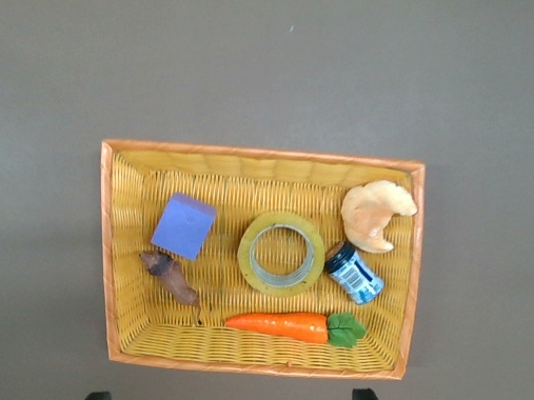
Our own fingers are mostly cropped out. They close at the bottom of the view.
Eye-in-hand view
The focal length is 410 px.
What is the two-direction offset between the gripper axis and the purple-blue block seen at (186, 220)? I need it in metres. left by 0.075 metres, up by 0.054 metres
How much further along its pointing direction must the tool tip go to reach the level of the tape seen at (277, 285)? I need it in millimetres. 372 millimetres
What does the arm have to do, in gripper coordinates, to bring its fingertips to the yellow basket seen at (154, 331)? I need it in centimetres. left by 13.2 centimetres, down by 10.0 centimetres, forward by 38.9 centimetres
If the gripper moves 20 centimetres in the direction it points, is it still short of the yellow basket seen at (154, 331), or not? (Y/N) Y
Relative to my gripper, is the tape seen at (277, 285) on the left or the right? right
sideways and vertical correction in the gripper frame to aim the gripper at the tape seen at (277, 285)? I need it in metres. right by 0.036 metres, down by 0.033 metres
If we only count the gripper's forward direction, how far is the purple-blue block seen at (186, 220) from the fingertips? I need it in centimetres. 33.8 centimetres
